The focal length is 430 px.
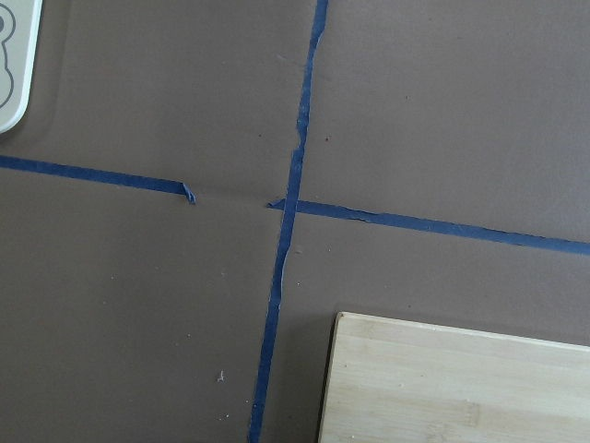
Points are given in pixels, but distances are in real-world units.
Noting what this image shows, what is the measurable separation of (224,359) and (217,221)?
0.114 meters

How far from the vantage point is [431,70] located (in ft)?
1.159

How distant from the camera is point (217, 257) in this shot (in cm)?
35.3

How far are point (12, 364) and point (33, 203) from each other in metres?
0.134

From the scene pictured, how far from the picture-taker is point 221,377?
1.154ft

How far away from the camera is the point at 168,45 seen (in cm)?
35.3

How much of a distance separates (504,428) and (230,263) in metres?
0.256

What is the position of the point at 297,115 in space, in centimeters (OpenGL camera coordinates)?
(0.1, 8.6, -35.3)

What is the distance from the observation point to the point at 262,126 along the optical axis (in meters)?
0.353

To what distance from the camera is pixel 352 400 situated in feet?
1.101

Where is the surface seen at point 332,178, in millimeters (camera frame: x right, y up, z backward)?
(30, 34, -353)

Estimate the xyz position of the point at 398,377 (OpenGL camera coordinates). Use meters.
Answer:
(0.081, -0.124, -0.336)

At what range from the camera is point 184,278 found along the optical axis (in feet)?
1.157

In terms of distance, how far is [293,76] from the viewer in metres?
0.353

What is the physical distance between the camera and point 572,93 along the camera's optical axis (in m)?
0.353

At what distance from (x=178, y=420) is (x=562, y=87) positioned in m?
0.422

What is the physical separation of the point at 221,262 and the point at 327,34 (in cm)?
20.8

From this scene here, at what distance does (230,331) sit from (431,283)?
0.171 m
